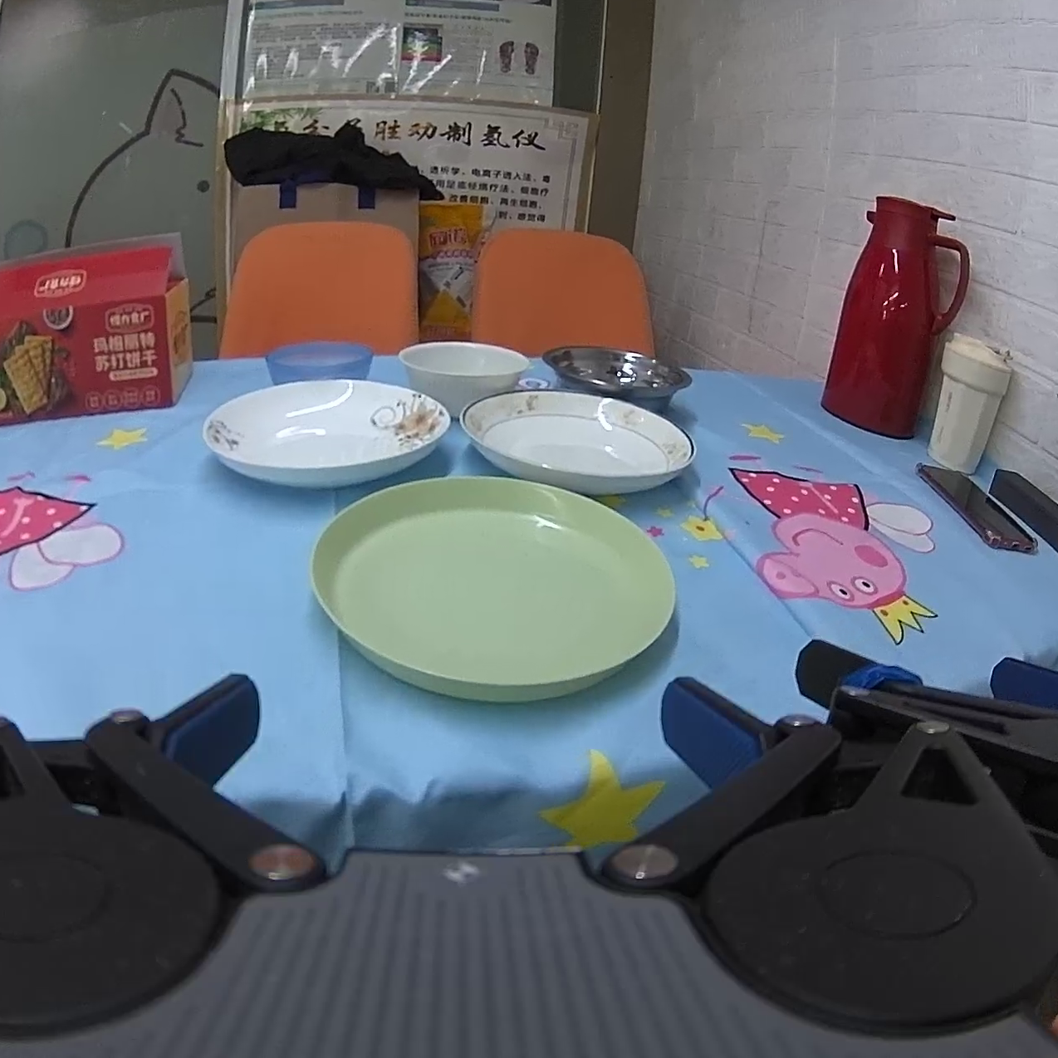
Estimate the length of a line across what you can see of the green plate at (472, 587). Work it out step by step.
Physical span ≈ 17.5 cm
Edges: (314, 589), (674, 589)
Apparent span = 674 − 314 = 360 px
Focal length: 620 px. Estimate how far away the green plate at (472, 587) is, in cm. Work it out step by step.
Depth = focal length × physical span ÷ apparent span = 620 × 17.5 ÷ 360 = 30.1 cm
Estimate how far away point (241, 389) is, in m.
0.574
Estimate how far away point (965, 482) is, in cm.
49.6
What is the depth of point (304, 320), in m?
1.041
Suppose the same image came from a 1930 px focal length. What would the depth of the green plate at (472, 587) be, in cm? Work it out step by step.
Depth = focal length × physical span ÷ apparent span = 1930 × 17.5 ÷ 360 = 93.8 cm
